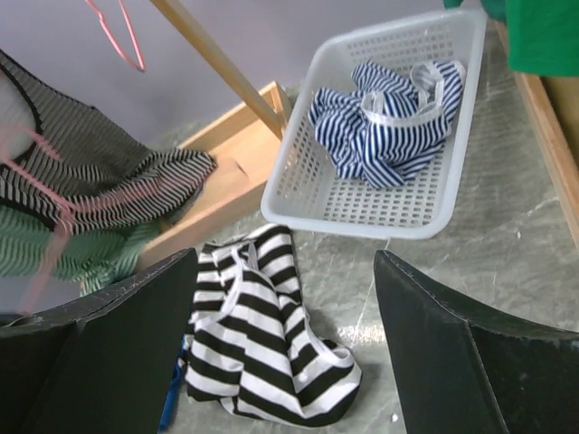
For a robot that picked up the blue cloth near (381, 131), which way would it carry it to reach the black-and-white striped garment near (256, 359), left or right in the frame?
left
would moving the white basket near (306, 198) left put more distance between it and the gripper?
No
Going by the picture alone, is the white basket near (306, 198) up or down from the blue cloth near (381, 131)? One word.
down
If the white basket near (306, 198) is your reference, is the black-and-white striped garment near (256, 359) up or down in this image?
down
